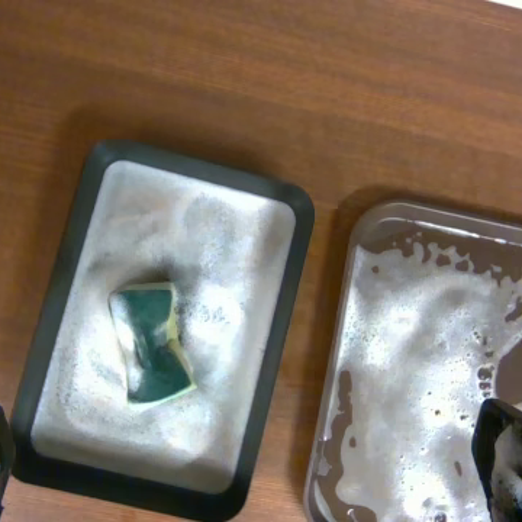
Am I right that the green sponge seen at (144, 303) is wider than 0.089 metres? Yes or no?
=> No
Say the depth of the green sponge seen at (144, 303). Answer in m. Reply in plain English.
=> About 0.367 metres from the camera.
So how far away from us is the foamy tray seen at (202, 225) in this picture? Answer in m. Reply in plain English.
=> The camera is 0.410 metres from the foamy tray seen at (202, 225).
